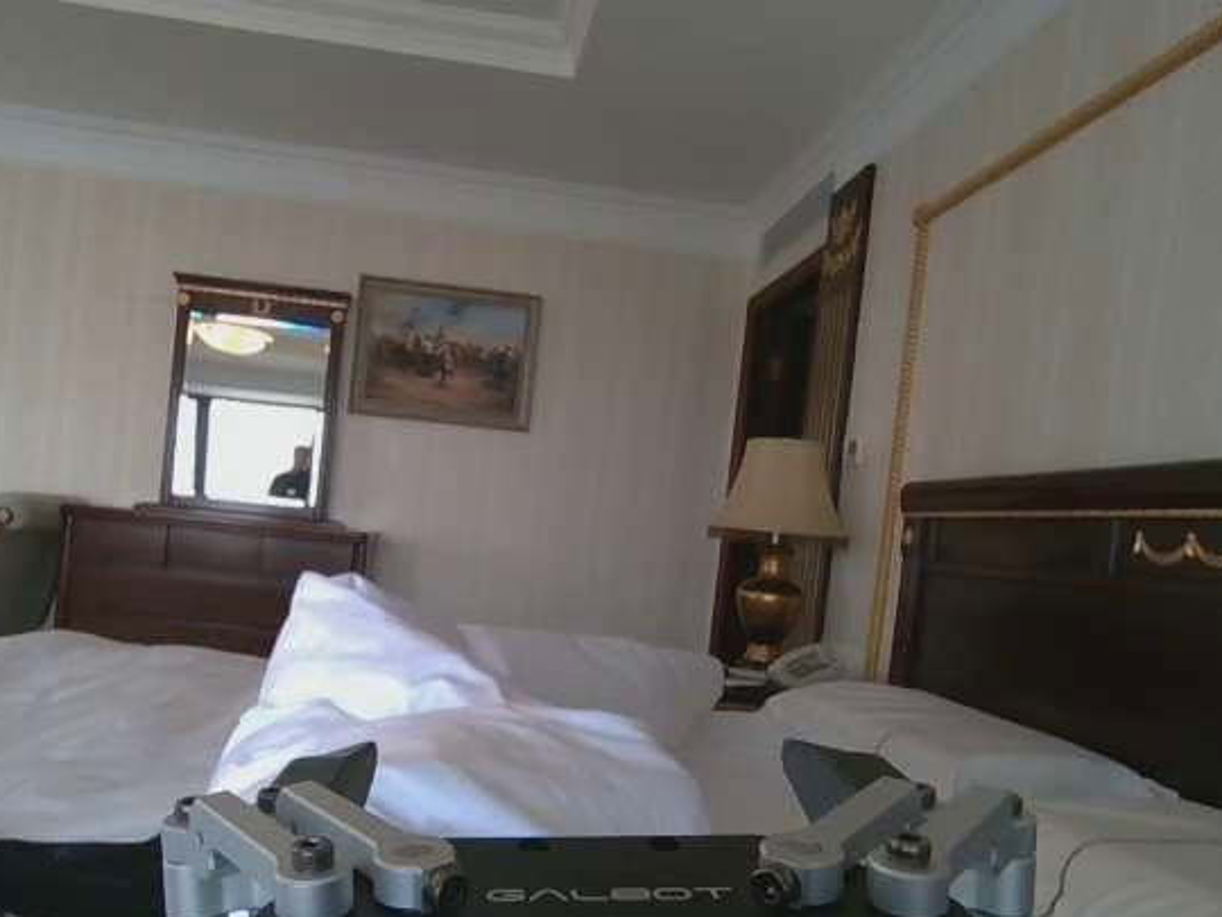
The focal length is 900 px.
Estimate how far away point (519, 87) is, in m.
3.070
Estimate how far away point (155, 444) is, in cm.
379.1
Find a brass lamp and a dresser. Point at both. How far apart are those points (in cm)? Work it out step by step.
Brass lamp: at (779, 496), depth ≈ 266.2 cm
Dresser: at (170, 576), depth ≈ 336.8 cm
Gap in the image plane ≈ 211.3 cm
Depth gap = 336.8 - 266.2 = 70.6 cm
Total distance = sqrt(gap in the image plane^2 + depth gap^2) = sqrt(211.3^2 + 70.6^2) = 222.8 cm
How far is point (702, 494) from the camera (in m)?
4.036
